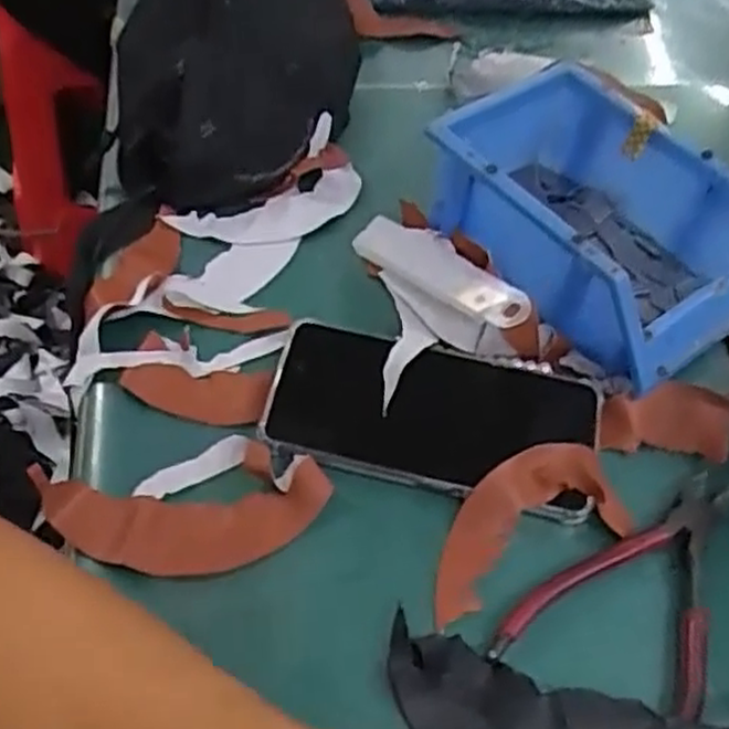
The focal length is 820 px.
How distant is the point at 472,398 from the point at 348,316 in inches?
3.42

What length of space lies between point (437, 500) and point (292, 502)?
70 mm

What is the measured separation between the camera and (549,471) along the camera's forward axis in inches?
15.55

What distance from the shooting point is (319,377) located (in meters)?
0.423

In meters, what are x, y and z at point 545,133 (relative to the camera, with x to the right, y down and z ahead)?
(0.112, -0.144, 0.529)

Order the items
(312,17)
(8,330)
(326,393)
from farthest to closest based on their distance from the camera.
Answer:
(8,330), (312,17), (326,393)

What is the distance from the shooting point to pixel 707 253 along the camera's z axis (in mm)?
488

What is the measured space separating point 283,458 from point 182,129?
0.226 metres

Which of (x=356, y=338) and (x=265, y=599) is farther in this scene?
(x=356, y=338)

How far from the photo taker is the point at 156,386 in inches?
16.62

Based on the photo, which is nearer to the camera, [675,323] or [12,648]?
[12,648]

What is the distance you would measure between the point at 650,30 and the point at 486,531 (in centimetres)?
52.4

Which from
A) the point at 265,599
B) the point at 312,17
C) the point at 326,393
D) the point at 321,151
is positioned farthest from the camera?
the point at 312,17

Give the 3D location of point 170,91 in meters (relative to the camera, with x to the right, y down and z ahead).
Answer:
(-0.118, -0.165, 0.504)

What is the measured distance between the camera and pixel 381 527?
38.5cm

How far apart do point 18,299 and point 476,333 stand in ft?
3.589

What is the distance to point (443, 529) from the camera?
15.30 inches

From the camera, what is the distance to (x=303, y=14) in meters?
0.657

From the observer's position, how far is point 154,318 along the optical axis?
1.465 feet

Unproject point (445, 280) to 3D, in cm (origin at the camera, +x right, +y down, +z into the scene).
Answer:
(4.4, -4.6, 45.7)

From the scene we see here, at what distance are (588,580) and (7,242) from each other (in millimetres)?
1297

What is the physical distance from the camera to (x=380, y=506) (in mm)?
392

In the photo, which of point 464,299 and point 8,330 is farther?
point 8,330
